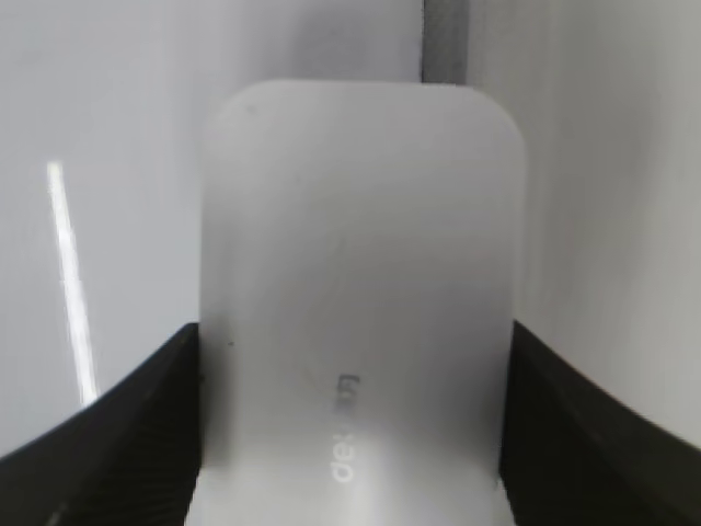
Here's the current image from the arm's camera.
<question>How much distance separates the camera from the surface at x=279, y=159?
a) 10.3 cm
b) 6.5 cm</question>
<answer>a) 10.3 cm</answer>
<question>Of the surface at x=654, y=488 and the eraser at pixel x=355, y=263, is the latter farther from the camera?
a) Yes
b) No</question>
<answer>a) Yes</answer>
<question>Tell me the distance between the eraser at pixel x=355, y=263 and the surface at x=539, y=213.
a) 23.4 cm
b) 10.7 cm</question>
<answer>b) 10.7 cm</answer>
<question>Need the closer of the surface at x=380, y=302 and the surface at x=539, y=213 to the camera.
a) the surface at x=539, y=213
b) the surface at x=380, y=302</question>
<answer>b) the surface at x=380, y=302</answer>
